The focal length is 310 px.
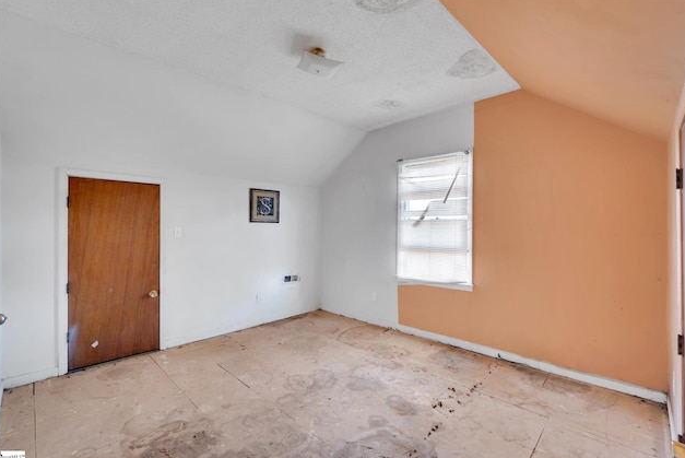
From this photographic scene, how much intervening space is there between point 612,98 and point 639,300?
157cm

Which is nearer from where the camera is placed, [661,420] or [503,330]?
[661,420]

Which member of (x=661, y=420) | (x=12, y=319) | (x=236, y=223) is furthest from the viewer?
(x=236, y=223)

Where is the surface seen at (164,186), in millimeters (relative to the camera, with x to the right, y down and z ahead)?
(-1934, -463, 3416)

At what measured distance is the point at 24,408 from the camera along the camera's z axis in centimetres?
231

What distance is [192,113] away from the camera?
9.68ft

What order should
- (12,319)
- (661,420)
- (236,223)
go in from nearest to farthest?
(661,420)
(12,319)
(236,223)

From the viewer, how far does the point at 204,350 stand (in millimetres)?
3412

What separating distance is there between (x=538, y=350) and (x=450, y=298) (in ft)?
3.00

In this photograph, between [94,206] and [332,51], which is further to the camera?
[94,206]

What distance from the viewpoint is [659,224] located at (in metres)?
2.37

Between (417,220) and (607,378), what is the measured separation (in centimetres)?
218

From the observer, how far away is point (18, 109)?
2.36m

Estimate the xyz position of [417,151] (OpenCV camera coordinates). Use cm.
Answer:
(90, -93, 375)

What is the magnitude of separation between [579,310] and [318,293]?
337cm

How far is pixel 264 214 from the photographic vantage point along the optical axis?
14.1ft

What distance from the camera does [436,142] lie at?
3.58 metres

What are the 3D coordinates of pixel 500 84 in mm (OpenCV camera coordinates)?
(1434, -1305, 2836)

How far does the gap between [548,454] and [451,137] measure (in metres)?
2.83

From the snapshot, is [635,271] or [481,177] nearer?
[635,271]

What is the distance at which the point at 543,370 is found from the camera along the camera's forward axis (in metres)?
2.90

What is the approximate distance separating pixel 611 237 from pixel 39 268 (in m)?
4.81

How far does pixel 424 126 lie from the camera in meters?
3.68
